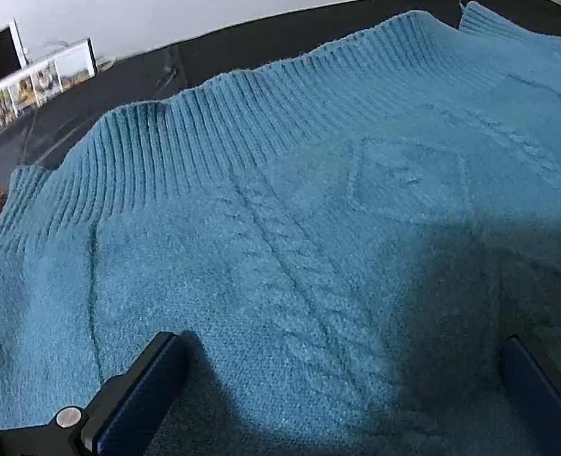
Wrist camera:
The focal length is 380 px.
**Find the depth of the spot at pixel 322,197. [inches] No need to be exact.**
6 in

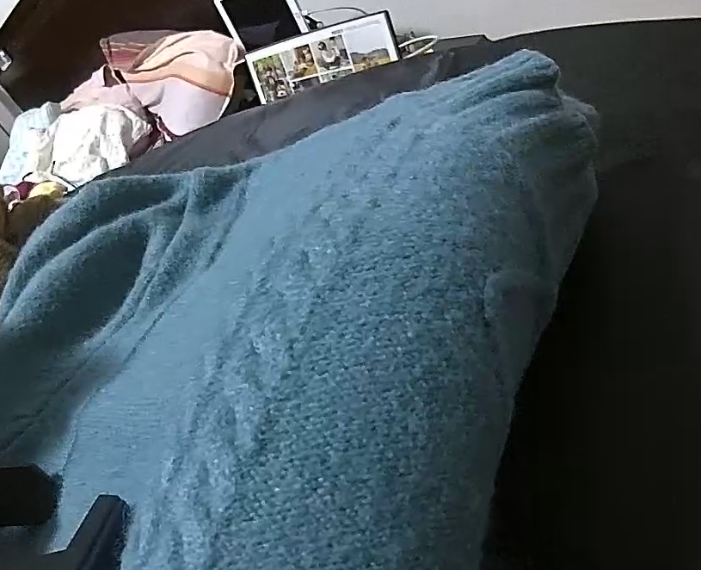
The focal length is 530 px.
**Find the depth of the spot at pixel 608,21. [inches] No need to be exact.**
29 in

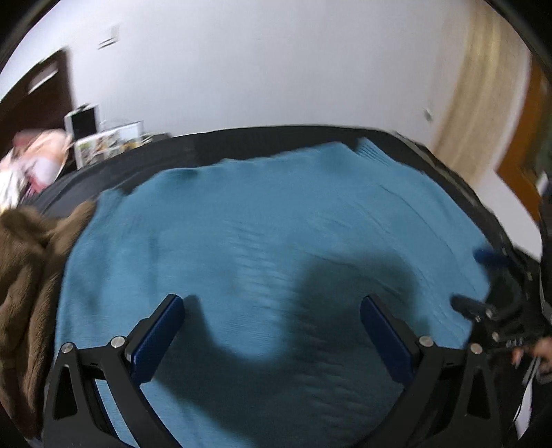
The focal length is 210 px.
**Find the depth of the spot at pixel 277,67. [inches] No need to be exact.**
25 in

